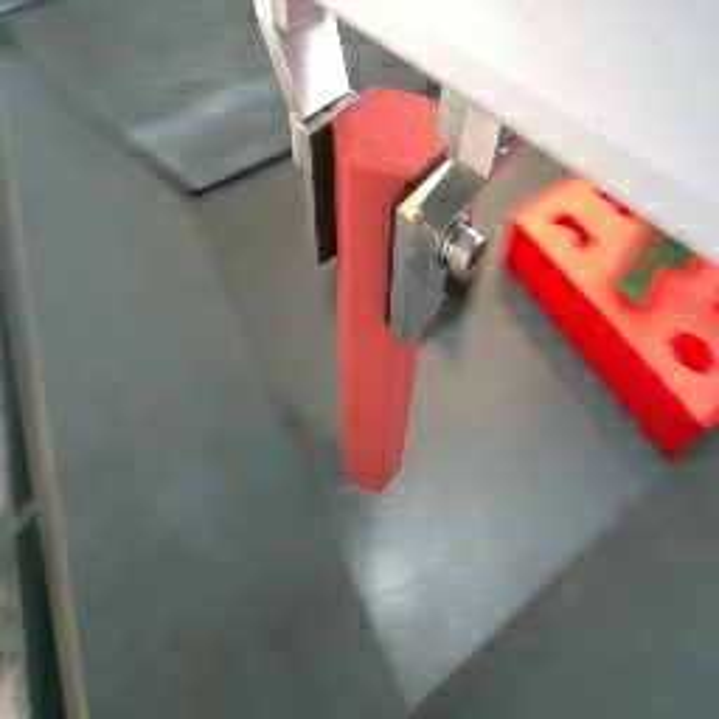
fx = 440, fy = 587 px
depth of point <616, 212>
47.6 cm.

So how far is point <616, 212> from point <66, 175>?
56.3 cm.

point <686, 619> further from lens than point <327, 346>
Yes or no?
No.

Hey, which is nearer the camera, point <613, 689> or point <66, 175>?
Point <613, 689>.

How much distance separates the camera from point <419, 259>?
11.1 cm.

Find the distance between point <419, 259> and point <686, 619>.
28.7 cm.

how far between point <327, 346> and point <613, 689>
31.4 cm.

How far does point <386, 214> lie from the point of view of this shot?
12.0 cm.

